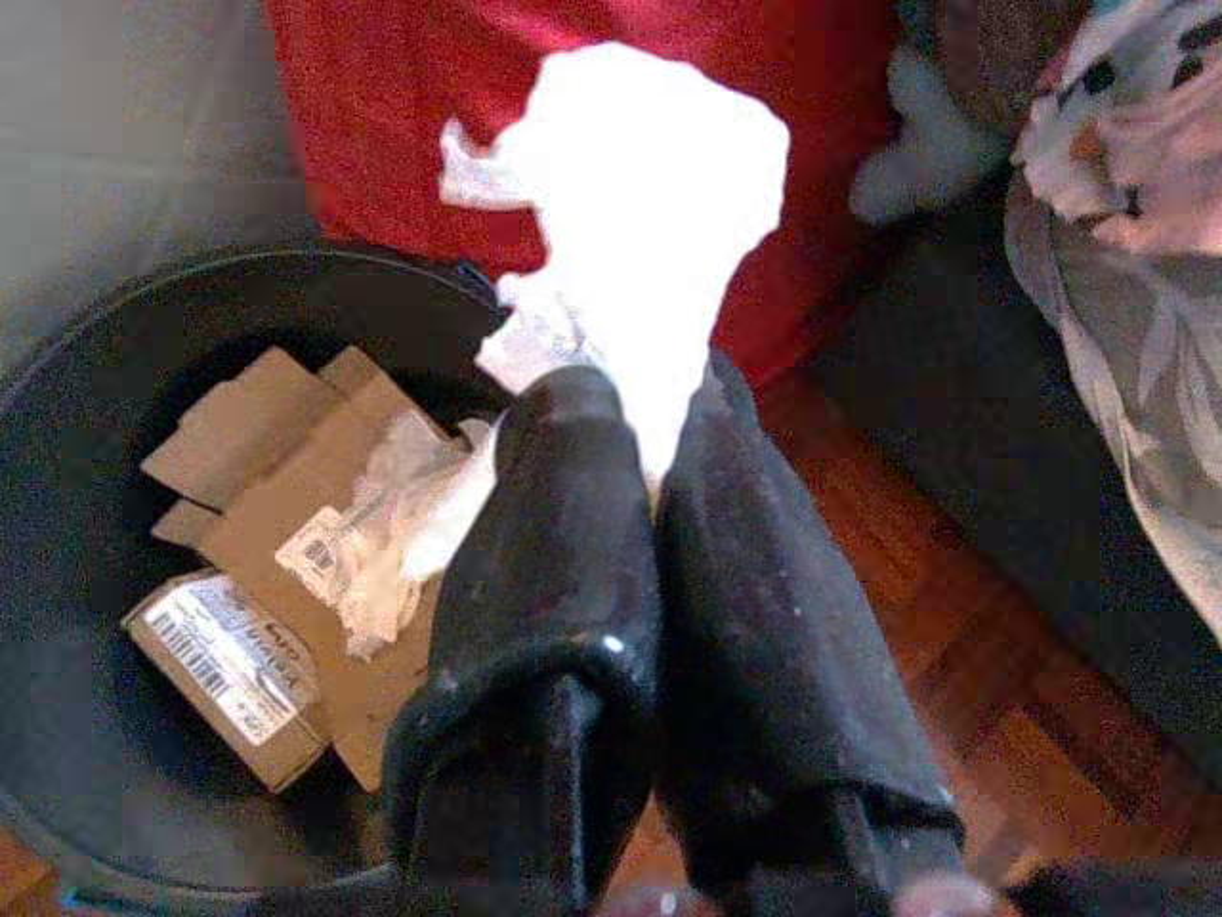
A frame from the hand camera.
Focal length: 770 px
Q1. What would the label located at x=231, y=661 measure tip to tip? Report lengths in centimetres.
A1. Around 9.3 cm long.

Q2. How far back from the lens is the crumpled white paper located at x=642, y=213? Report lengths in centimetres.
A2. The depth is 8.7 cm.

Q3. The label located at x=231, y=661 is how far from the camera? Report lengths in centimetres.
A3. About 41.0 cm from the camera.

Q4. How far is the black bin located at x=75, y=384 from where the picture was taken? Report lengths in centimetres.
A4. Close to 35.4 cm.

